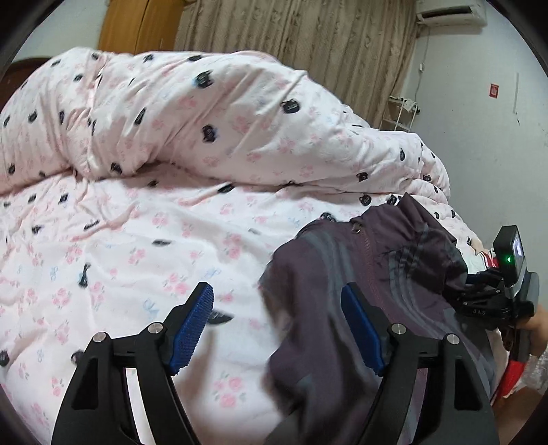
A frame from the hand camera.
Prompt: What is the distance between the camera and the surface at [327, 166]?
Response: 33.6 centimeters

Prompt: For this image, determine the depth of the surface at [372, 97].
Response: 160.9 centimeters

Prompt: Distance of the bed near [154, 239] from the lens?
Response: 23.0 centimeters

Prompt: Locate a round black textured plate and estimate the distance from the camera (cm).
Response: no round black textured plate visible

